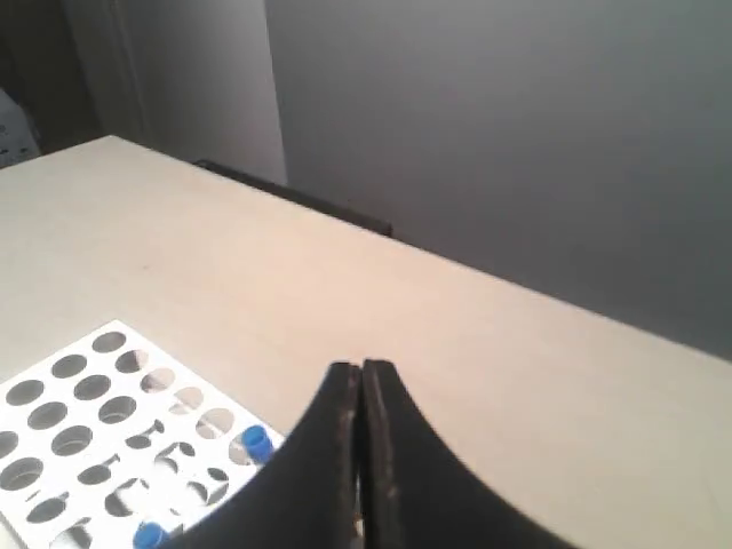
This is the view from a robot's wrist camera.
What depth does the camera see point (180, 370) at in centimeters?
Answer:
33.0 cm.
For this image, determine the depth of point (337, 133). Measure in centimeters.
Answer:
104.6 cm.
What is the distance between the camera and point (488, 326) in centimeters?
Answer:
48.5 cm.
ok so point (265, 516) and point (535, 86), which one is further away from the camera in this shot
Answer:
Point (535, 86).
